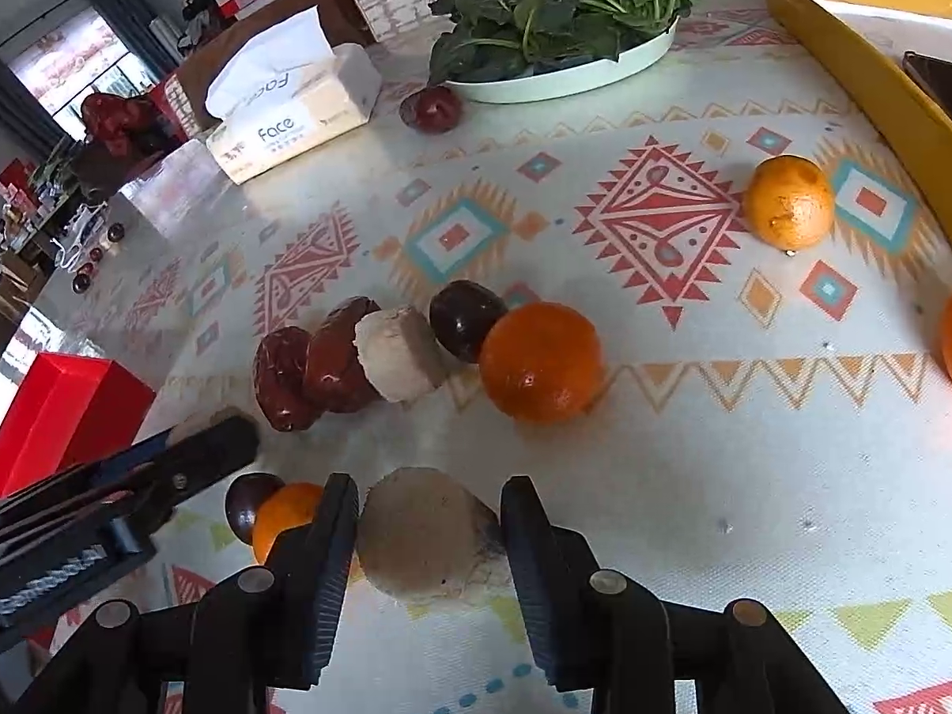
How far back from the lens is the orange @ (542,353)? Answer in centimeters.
That's 12.5cm.
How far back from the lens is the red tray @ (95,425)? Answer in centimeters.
That's 22.7cm.
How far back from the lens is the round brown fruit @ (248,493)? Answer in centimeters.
That's 14.9cm.
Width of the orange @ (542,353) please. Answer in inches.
Approximately 1.3in.
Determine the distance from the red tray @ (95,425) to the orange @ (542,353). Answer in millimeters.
About 241mm, straight-line.
